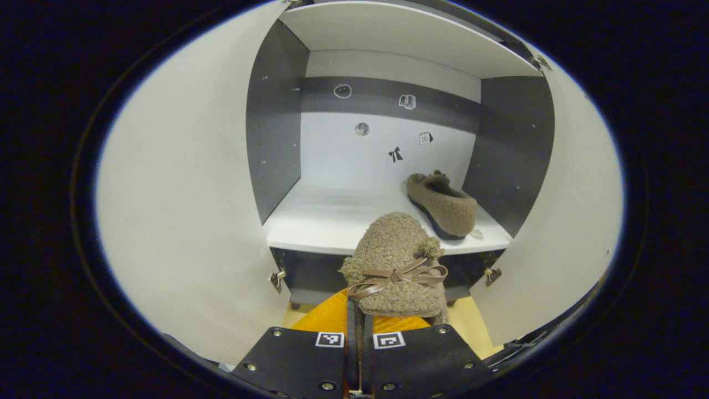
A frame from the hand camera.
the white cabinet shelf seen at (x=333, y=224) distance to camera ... 367 mm
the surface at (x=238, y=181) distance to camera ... 230 mm
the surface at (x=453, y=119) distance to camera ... 478 mm
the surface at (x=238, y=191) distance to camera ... 232 mm
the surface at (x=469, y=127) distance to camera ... 487 mm
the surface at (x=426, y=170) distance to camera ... 593 mm
